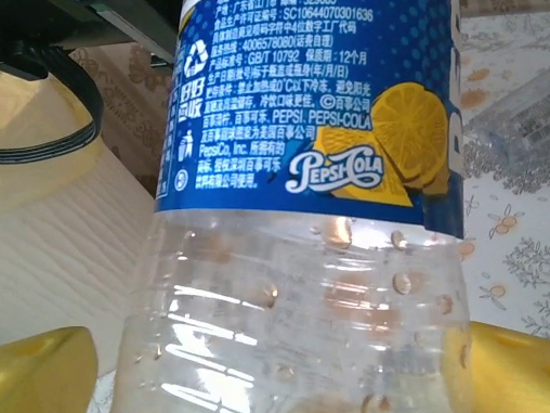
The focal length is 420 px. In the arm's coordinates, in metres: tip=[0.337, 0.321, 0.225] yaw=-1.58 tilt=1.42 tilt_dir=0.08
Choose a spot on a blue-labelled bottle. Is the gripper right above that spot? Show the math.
Blue-labelled bottle: pixel (300, 308)
Where the gripper would land: (269, 344)
Offset right in the image ≈ 0.017 m
Offset up in the image ≈ -0.010 m, after correcting for the viewing angle (in raw pixels, the point is above the landing spot)
Image right, in the arm's axes = (cos(yaw), sin(yaw)) = (cos(-1.58), sin(-1.58)) = (-0.009, -1.000)
Image up, in the arm's axes = (-sin(yaw), cos(yaw)) = (1.000, -0.009)
Move = offset right × image right + offset up × image up = 0.017 × (-0.009, -1.000) + (-0.010) × (1.000, -0.009) = (-0.010, -0.017) m
Goal = tip + move = (0.337, 0.321) + (-0.010, -0.017) = (0.327, 0.304) m
Distance to move = √((-0.010)² + (-0.017)²) = 0.01972 m
Lined up (within 0.02 m)? 0.01972 < 0.02, so yes
